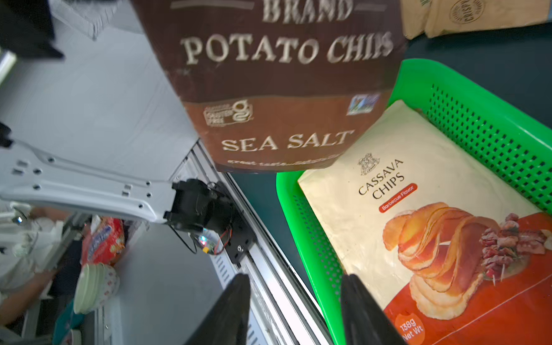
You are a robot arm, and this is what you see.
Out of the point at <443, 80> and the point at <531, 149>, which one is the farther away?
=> the point at <443, 80>
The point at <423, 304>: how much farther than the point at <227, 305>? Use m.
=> 0.127 meters
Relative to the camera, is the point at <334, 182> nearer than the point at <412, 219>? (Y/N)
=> N
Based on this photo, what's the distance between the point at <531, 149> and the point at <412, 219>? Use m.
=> 0.120 meters
